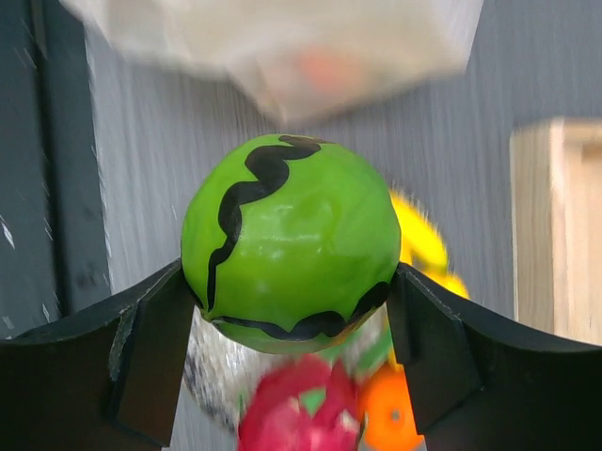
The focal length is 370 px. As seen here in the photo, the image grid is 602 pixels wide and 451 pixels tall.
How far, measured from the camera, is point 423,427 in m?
0.102

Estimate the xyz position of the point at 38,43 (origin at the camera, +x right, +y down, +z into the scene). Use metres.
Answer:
(-0.214, -0.147, 0.295)

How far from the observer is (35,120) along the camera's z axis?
29.6 cm

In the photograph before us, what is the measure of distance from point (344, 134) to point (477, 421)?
1.013 ft

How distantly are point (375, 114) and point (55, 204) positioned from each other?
0.977ft

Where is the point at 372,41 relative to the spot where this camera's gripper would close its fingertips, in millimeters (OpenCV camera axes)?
(46, -129, 73)

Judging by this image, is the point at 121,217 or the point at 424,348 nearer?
the point at 424,348

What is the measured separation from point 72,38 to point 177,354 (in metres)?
0.309

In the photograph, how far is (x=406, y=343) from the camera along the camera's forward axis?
11.8 centimetres

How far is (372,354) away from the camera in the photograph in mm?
315

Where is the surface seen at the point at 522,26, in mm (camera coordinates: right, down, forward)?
(241, -217, 398)

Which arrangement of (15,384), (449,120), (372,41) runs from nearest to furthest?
(15,384)
(372,41)
(449,120)

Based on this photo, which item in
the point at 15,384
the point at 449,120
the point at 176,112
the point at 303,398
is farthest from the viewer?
the point at 449,120

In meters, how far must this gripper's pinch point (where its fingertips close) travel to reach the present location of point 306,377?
0.168

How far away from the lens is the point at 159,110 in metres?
0.316

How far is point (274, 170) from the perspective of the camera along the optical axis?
10.9 cm

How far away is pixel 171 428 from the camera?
0.110m

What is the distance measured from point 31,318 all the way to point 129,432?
0.279 meters

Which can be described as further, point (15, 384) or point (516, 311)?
point (516, 311)

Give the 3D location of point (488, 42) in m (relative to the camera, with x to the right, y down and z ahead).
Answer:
(0.199, -0.195, 0.389)

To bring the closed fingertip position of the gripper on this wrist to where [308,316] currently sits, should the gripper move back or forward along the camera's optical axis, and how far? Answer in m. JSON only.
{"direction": "back", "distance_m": 0.044}

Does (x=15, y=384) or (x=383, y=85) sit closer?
(x=15, y=384)

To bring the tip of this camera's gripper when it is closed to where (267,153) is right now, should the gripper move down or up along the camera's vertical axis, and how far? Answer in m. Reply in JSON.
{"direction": "up", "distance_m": 0.041}

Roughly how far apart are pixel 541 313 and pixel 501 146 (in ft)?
0.592

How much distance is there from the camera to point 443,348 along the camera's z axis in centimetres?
8.9

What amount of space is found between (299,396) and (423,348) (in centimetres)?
19.5

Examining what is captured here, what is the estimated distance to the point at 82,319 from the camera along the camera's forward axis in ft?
0.274
